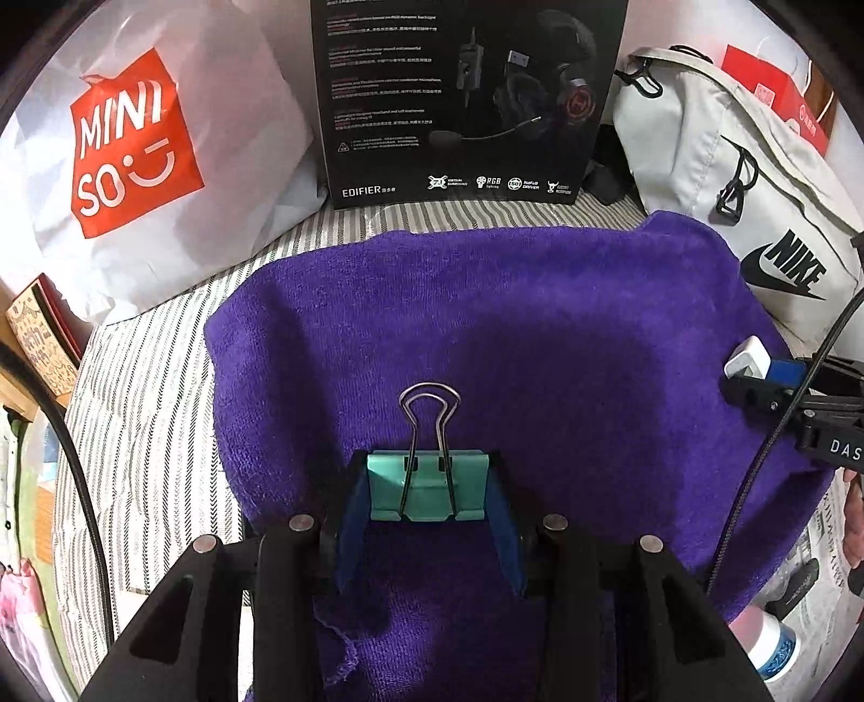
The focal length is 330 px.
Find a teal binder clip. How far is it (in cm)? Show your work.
Location: (442, 486)
Edges: (372, 452), (483, 452)
Size in the image = 483 - 372 = 111 px
Real size ≈ 3.8 cm
Distance from the camera = focal length · real size / size in the image = 330 · 3.8 / 111 = 11.3 cm
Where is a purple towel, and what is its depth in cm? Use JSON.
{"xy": [583, 347], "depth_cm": 15.9}
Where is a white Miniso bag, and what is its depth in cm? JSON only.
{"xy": [211, 174], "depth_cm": 11.8}
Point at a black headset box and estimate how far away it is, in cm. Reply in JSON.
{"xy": [442, 98], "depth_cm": 16.0}
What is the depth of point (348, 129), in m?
0.17
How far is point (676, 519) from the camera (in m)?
0.11
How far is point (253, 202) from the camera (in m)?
0.16
